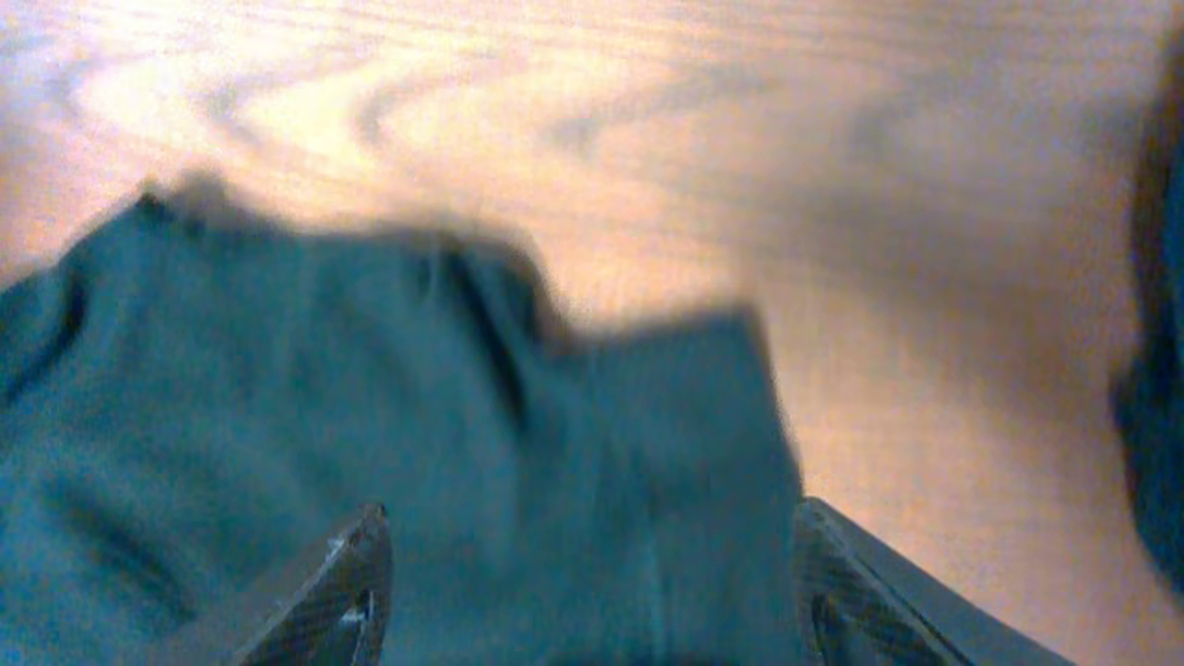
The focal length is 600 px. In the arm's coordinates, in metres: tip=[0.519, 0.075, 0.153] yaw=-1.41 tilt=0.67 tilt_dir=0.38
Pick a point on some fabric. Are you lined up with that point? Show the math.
Fabric: at (265, 378)
Going straight down, the gripper lands at: (654, 497)
Error right in the image ≈ -0.182 m
Error up in the image ≈ 0.052 m
Image right, in the arm's axes = (cos(yaw), sin(yaw)) = (cos(-1.41), sin(-1.41)) = (0.160, -0.987)
Image up, in the arm's axes = (-sin(yaw), cos(yaw)) = (0.987, 0.160)
Move = error right · image right + error up · image up = -0.182 · (0.160, -0.987) + 0.052 · (0.987, 0.160) = (0.022, 0.188) m
Goal = tip + move = (0.519, 0.075) + (0.022, 0.188) = (0.541, 0.263) m
Distance to move = √(0.022² + 0.188²) = 0.189 m
Lined up (within 0.02 m)? 0.189 ≥ 0.02, so no
